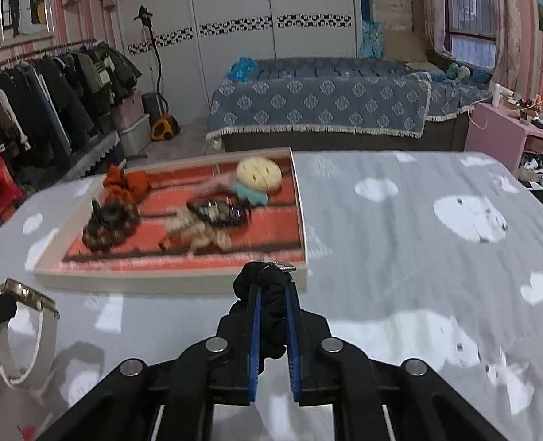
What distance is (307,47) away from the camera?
9.517 feet

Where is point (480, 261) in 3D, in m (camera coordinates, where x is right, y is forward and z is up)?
(0.224, 0.228, -0.042)

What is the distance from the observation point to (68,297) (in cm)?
25.1

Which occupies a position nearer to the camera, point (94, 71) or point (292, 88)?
point (292, 88)

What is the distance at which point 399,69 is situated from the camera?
8.589 ft

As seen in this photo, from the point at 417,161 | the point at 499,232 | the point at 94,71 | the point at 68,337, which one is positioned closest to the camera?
the point at 68,337

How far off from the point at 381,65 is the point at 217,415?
3440mm

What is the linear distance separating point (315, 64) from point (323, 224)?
307.1 centimetres

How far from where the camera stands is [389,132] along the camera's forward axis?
1508 millimetres

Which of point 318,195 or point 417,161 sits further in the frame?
point 417,161

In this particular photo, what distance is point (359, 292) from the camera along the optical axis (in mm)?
229

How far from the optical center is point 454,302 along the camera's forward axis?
19.8 cm

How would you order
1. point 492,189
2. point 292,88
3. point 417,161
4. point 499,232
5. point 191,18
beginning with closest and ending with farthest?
point 499,232, point 492,189, point 417,161, point 292,88, point 191,18

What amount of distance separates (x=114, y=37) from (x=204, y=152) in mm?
2260

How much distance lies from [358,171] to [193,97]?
343.7 cm

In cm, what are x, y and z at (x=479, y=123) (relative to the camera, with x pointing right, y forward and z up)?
(136.0, 131.9, 63.8)

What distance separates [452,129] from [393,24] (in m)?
2.311

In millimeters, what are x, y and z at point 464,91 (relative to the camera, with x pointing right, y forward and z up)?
(1272, 1318, 852)

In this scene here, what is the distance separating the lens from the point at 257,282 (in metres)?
0.124

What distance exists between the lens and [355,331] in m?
0.199

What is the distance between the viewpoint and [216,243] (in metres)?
0.286

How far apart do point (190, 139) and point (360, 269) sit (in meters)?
2.980

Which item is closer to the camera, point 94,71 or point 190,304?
point 190,304
